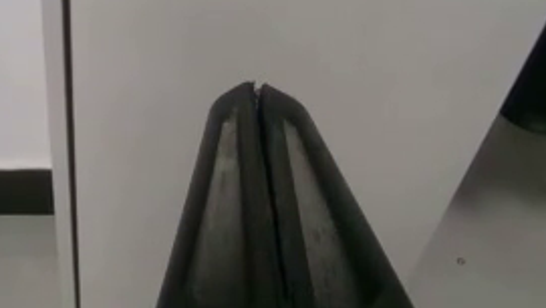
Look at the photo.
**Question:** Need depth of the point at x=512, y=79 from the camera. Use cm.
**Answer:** 34.3

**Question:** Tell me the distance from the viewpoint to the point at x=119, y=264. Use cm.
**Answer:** 37.9

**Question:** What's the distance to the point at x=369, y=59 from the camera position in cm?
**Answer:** 31.3

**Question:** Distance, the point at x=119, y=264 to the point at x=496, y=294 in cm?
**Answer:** 35.7

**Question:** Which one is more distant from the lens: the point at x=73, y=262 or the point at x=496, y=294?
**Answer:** point at x=496, y=294

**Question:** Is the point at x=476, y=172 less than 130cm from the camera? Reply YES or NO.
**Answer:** YES.

